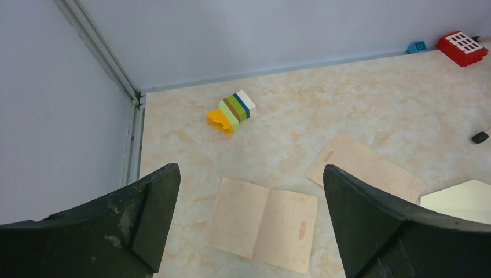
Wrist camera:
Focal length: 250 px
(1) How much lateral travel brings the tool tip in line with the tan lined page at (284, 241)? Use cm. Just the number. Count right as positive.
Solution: 6.3
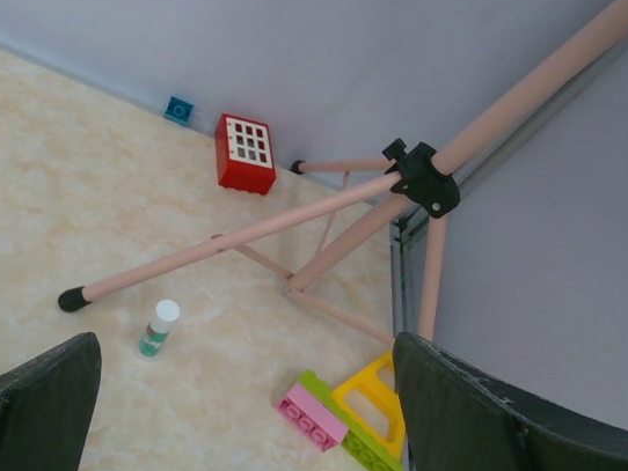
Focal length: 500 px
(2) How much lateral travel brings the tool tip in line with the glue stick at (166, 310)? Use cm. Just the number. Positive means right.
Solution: -7.0
